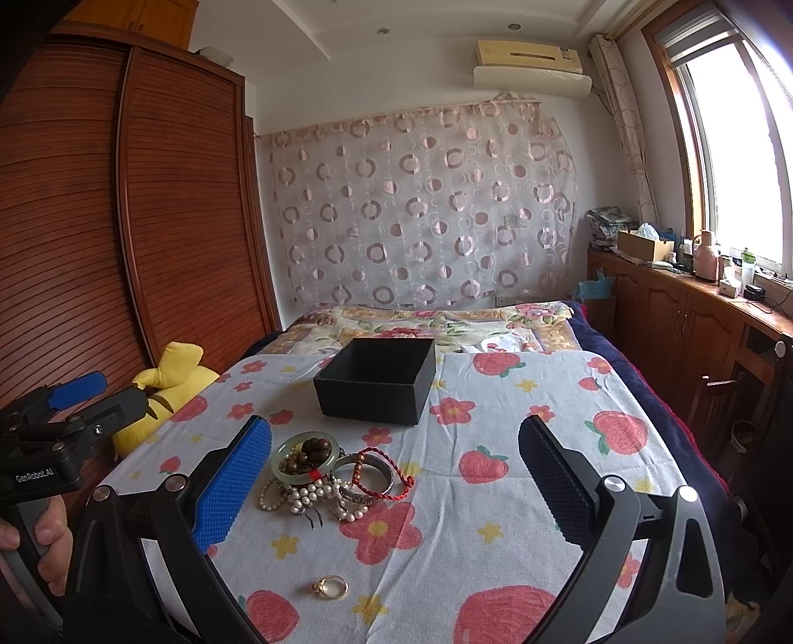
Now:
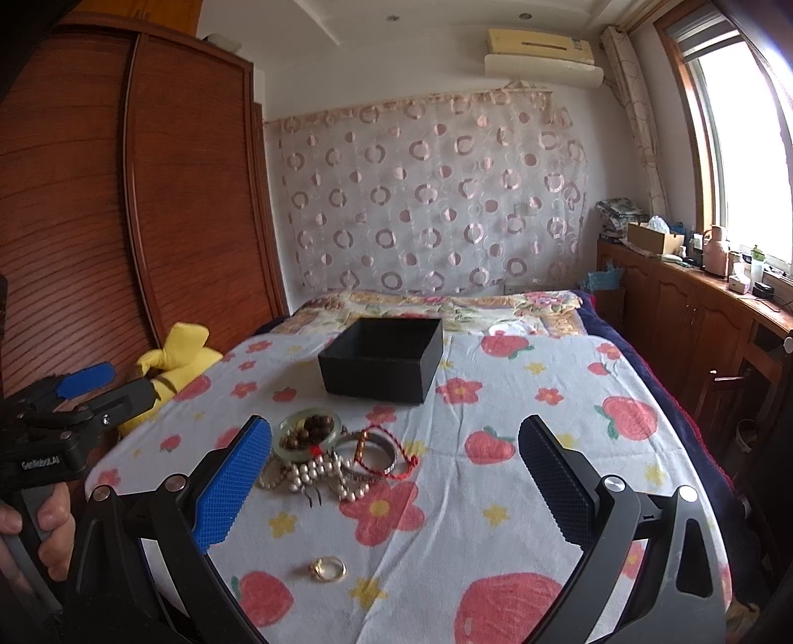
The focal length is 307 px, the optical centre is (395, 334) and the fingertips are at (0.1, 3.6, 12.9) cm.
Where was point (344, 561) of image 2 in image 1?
[346, 580]
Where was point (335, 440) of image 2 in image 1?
[333, 463]
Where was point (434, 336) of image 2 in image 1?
[427, 358]
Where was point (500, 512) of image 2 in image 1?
[494, 529]
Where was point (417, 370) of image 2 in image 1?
[410, 392]
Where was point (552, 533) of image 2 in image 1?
[545, 547]
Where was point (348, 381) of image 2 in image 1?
[343, 403]
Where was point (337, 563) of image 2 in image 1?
[339, 581]
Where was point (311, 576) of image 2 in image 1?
[314, 594]
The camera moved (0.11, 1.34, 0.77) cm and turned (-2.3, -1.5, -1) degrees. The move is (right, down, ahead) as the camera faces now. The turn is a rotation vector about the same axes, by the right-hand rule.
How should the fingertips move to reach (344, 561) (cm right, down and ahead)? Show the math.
Same point in image 1: (346, 580)
Lens distortion: too large to triangulate
Depth by eye ≈ 17.3 cm
Right of the camera ≈ -3.7 cm
Down from the camera ≈ 16.4 cm
From the fingertips = (right, down, depth) - fingertips = (-3.7, 16.4, 17.3) - (0.1, 3.6, 12.9) = (-3.8, 12.8, 4.4) cm
Between the fingers? no
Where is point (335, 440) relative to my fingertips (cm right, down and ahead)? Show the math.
Same point in image 1: (333, 463)
Lens distortion: small
Corrected for the turn = (333, 463) rotated by (2.3, 1.5, 1) degrees = (340, 447)
Disparity in y = 447 - 440 = 7 px, too small to triangulate
Depth by eye ≈ 25.8 cm
Right of the camera ≈ -5.3 cm
Down from the camera ≈ 9.4 cm
From the fingertips = (right, down, depth) - fingertips = (-5.3, 9.4, 25.8) - (0.1, 3.6, 12.9) = (-5.4, 5.8, 12.9) cm
Between the fingers? no
